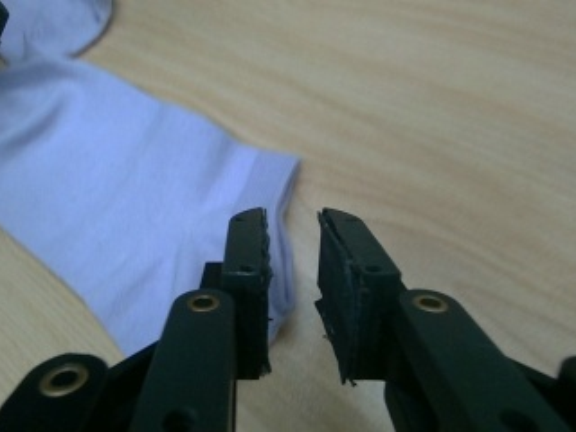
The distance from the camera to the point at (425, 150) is 6.1 in.
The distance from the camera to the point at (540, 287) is 5.0 in.
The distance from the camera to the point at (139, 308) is 5.1 in.
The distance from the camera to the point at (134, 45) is 7.7 in.
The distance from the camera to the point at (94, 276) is 5.4 in.
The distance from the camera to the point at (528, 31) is 7.1 in.
